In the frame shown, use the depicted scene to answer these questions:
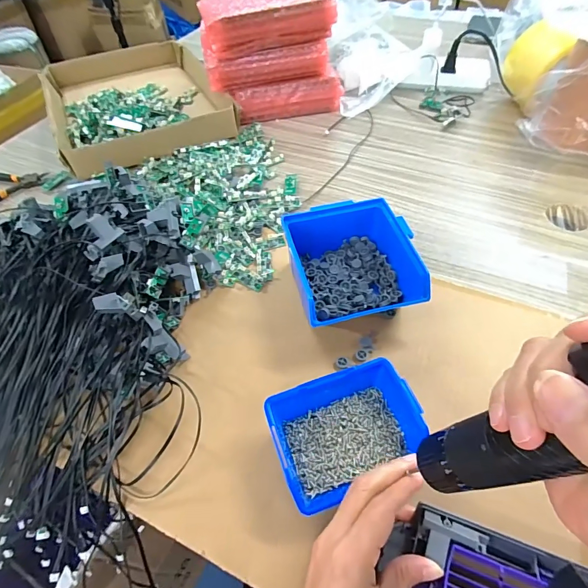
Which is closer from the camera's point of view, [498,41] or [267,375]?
[267,375]

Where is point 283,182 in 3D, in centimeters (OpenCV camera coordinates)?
(-1.5, -16.4, 54.3)

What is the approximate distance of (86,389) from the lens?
31.8cm

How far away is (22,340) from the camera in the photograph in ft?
1.11

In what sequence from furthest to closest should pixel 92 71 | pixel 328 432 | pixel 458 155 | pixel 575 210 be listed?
pixel 92 71, pixel 458 155, pixel 575 210, pixel 328 432

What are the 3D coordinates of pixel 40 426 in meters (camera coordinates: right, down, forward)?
(-0.220, 0.115, 0.322)

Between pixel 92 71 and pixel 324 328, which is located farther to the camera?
pixel 92 71

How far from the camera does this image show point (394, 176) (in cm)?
54.9

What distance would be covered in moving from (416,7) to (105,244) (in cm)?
158.2

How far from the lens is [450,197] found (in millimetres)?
514

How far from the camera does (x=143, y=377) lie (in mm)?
330

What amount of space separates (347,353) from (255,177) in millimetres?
313

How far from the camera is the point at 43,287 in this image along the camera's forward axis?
13.84 inches

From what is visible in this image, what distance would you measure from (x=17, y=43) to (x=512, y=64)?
265.0 cm

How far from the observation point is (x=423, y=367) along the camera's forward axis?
0.35 metres

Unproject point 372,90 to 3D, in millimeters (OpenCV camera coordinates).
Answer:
(144, -374, 680)

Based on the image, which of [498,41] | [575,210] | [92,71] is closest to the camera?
[575,210]

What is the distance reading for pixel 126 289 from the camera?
35.9cm

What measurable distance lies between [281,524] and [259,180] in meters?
0.43

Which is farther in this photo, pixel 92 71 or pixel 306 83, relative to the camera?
pixel 92 71

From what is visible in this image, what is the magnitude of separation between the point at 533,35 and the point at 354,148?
0.34m

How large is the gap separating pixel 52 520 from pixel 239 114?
1.940 feet

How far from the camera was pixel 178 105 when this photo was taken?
27.27 inches
